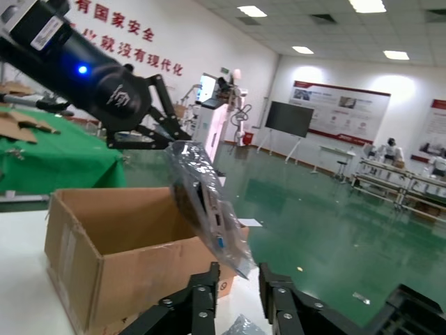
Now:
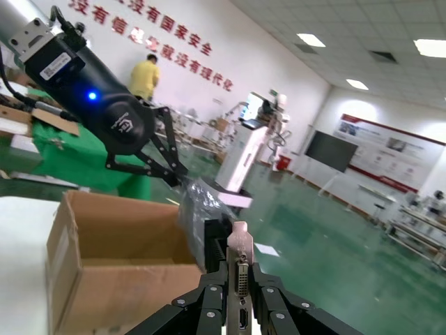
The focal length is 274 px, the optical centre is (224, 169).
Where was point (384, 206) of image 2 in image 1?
[346, 162]
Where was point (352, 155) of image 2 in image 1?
[310, 119]
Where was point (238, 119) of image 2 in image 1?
[195, 103]
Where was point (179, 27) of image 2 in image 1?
[115, 15]
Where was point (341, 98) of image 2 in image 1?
[291, 66]
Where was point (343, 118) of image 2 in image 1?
[295, 85]
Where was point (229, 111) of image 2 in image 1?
[184, 96]
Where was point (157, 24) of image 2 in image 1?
[90, 15]
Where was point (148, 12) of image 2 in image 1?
[77, 2]
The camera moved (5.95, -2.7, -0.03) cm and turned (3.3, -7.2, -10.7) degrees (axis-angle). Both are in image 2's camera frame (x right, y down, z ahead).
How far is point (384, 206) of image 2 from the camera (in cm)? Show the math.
Match in image 1: (346, 162)
Lens distortion: small
With the camera's turn undone = (346, 162) rotated by (-3.3, 7.2, 10.7) degrees = (388, 206)
Parallax in x = 388 - 384 = 4 px, too small to triangulate
Depth ≈ 605.2 cm
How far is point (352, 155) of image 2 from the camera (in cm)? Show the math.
Match in image 1: (310, 119)
Lens distortion: small
With the camera's turn undone = (310, 119) rotated by (-3.3, 7.2, 10.7) degrees = (355, 154)
Parallax in x = 355 - 352 = 3 px, too small to triangulate
Depth ≈ 662.3 cm
